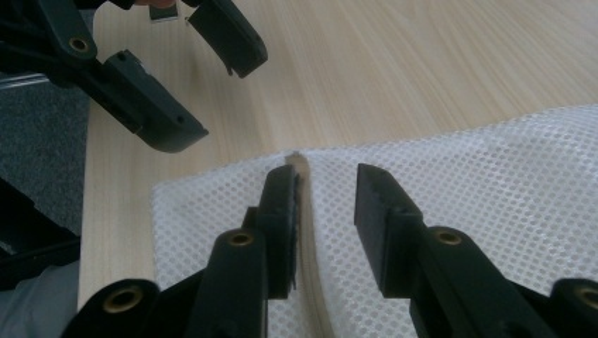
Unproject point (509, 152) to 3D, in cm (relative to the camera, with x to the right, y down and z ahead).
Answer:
(11.8, -0.9, 17.0)

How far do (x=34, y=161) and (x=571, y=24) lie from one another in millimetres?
1171

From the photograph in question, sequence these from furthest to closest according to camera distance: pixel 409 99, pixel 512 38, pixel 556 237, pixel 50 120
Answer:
pixel 50 120
pixel 512 38
pixel 409 99
pixel 556 237

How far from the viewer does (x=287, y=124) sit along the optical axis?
18.7 centimetres

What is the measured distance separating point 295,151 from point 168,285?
9.3 cm

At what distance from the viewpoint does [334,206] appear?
0.16 metres

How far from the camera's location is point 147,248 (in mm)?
154

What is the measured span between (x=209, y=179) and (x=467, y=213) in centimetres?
13.6

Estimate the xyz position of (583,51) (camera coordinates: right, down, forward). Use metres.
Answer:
(0.199, -0.082, 0.213)

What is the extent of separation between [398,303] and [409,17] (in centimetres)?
20.3

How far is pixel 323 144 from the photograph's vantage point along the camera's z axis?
7.12 inches

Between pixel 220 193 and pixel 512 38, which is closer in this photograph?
pixel 220 193

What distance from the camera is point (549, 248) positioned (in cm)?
14.5

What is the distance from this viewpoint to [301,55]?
21.3 centimetres

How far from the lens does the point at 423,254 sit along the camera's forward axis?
66 millimetres

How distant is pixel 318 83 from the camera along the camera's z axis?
0.662ft

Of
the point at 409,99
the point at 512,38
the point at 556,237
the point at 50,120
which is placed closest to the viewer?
the point at 556,237

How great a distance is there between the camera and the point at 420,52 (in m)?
0.21

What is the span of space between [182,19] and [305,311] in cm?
22.1

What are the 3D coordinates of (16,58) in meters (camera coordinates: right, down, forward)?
(-0.085, -0.033, 0.092)

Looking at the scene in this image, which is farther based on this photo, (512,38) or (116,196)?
(512,38)

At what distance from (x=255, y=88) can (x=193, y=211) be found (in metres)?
0.09

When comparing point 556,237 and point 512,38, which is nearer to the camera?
point 556,237
